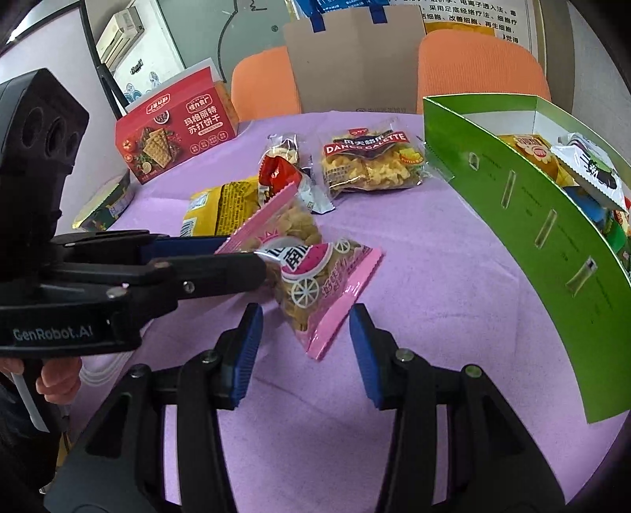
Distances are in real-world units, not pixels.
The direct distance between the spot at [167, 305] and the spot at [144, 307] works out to 1.4 cm.
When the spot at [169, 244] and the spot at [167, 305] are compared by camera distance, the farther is the spot at [169, 244].
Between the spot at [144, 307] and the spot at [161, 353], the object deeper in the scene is the spot at [161, 353].
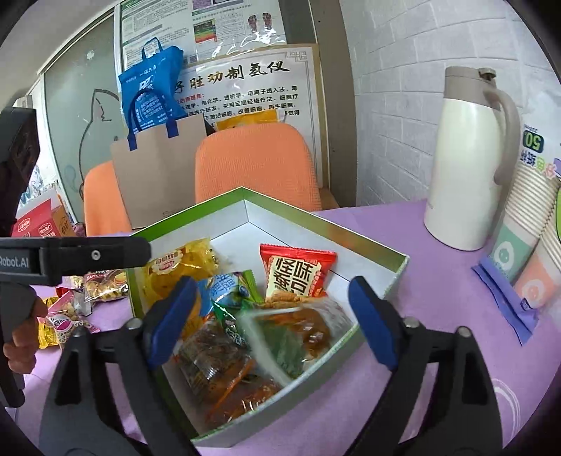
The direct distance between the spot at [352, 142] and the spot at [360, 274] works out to 83.3 cm.
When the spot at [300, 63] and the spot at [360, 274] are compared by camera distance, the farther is the spot at [300, 63].
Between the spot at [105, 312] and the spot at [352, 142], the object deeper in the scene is the spot at [352, 142].
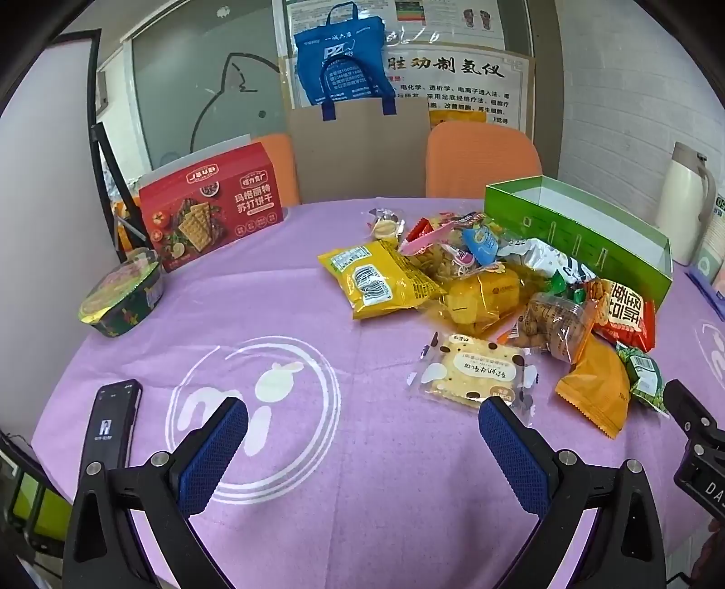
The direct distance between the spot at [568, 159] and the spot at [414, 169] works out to 67.4 cm.
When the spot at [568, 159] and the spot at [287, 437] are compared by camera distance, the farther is the spot at [568, 159].
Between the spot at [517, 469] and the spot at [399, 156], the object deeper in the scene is the spot at [399, 156].
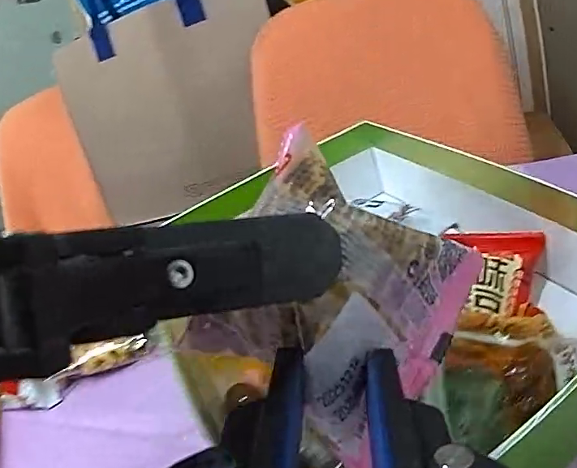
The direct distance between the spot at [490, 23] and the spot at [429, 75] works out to 11.3 cm.
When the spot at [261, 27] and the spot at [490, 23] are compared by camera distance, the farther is the spot at [261, 27].
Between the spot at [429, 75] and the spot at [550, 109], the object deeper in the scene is the spot at [550, 109].
